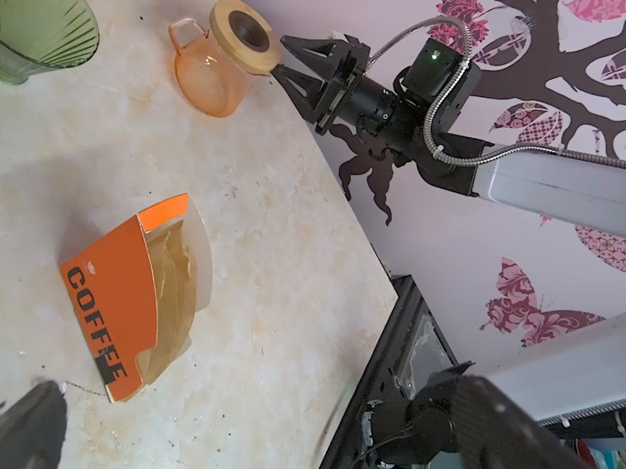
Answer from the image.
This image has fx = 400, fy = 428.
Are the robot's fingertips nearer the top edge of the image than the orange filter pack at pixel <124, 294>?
No.
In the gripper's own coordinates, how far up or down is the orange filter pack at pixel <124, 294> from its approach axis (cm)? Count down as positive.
11.3
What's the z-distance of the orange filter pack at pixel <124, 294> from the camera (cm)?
28.9
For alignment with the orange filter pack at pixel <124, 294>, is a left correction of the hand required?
Yes.
